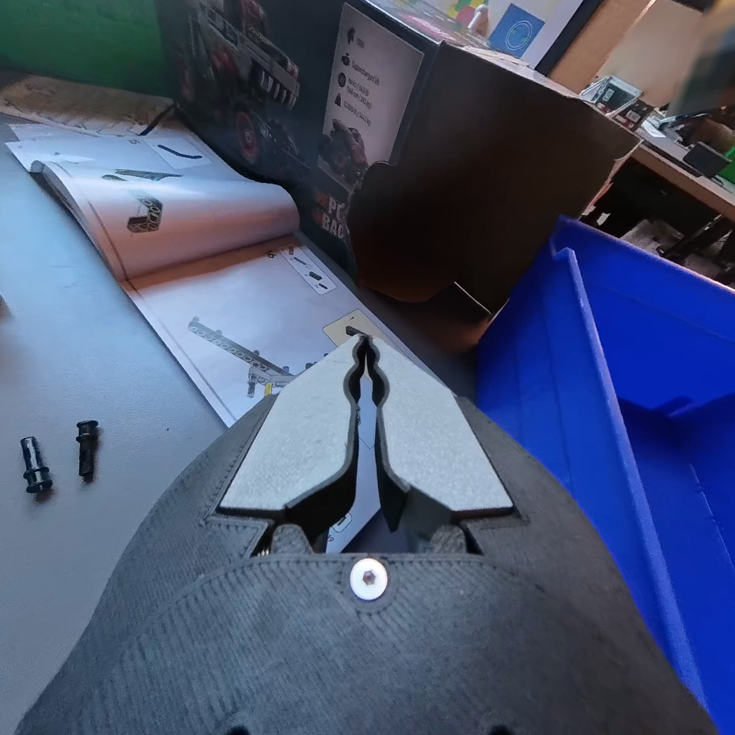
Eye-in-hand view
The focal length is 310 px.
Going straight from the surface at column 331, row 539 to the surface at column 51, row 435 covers 5.3 inches.
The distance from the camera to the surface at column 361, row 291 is 9.6 inches.
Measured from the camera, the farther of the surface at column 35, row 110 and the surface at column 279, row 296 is the surface at column 35, row 110.
